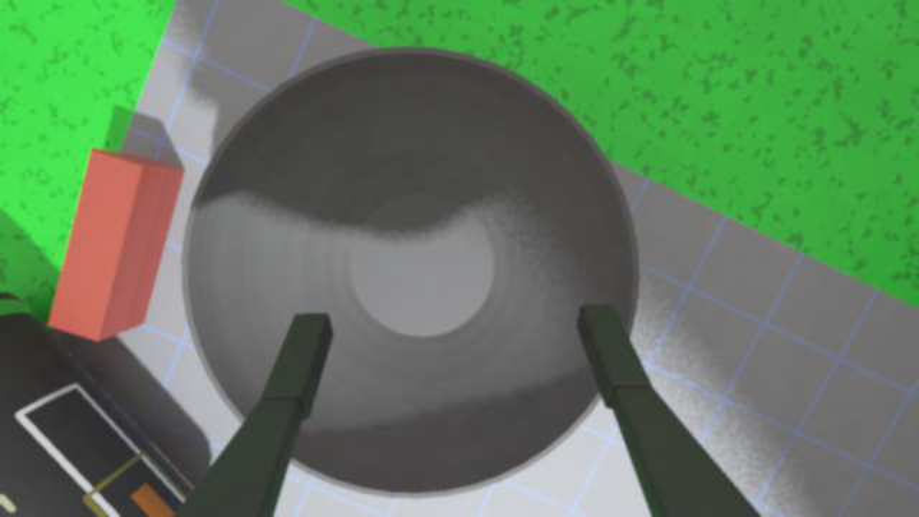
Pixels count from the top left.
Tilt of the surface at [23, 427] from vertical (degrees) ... 28 degrees
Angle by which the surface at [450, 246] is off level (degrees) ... 0 degrees
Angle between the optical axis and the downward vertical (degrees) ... 6 degrees
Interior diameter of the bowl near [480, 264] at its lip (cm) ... 14.3 centimeters
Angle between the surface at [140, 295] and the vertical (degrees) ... 0 degrees
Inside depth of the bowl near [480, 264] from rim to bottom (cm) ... 4.7 centimeters
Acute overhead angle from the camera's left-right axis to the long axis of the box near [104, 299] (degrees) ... 71 degrees
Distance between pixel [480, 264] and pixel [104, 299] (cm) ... 14.4 centimeters
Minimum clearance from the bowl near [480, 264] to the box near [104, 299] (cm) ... 4.0 centimeters
